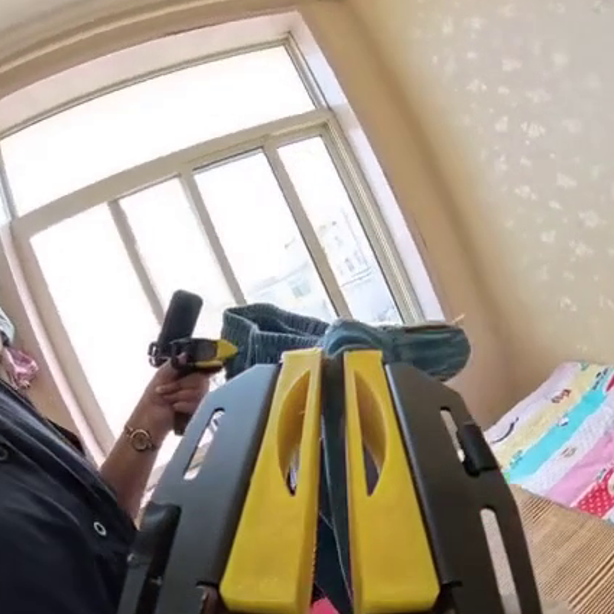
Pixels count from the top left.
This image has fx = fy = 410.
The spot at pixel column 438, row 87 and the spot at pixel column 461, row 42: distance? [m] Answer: 0.32 m.
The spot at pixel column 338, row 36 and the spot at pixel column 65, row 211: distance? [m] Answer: 2.01 m.
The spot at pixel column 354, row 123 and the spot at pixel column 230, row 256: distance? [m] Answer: 1.12 m.
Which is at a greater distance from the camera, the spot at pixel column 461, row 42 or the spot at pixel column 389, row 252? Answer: The spot at pixel column 389, row 252.
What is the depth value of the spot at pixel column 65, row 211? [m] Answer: 2.07 m.
